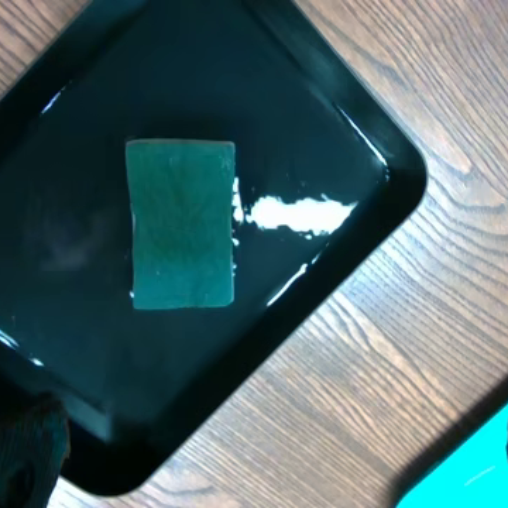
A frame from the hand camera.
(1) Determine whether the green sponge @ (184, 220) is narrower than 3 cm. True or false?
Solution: false
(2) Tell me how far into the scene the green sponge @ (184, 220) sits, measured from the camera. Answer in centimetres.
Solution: Depth: 24.4 cm.
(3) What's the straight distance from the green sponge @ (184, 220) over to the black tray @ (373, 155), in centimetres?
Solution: Roughly 12.6 cm in a straight line.
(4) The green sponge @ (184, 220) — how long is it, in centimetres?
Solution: Somewhere around 9.0 cm.
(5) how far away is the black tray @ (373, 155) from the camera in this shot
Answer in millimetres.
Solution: The camera is 289 mm from the black tray @ (373, 155).
